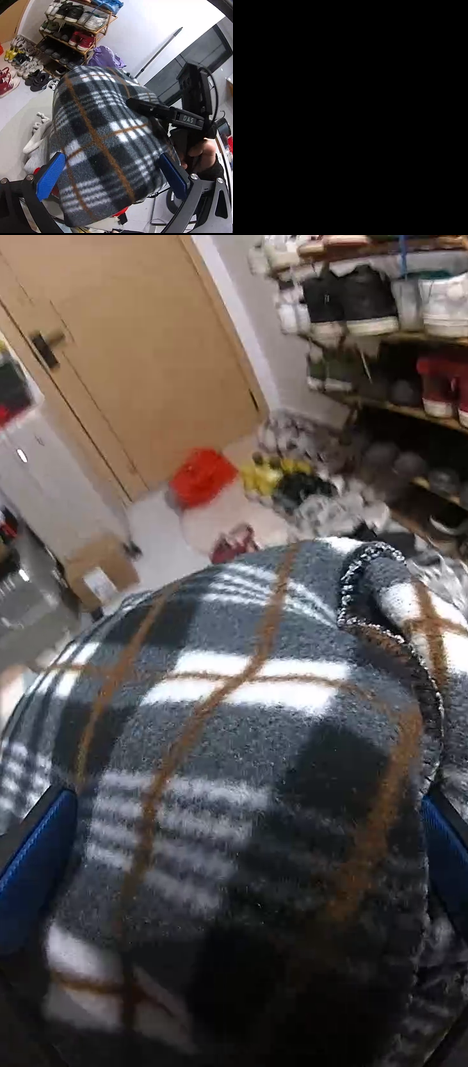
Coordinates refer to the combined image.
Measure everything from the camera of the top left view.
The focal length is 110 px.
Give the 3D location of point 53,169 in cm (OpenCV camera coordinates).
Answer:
(-5.5, 4.5, 7.7)

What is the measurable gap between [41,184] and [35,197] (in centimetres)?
1.5

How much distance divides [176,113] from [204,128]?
0.056 metres

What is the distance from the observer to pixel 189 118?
11.6 centimetres

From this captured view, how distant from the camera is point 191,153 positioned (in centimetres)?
13.6

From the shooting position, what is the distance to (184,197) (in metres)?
0.049

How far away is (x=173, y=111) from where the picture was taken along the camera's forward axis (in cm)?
11.7

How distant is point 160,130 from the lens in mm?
135

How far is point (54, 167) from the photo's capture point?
0.080 metres

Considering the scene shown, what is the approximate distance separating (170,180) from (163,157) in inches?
0.95

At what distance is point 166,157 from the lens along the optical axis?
0.293 feet

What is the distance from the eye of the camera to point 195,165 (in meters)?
0.137

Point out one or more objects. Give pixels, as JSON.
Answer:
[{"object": "wooden shoe rack", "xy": [84, 52]}, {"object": "grey garment", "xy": [36, 148]}]

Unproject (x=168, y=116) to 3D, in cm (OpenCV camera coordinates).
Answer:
(6.2, 0.0, 12.0)
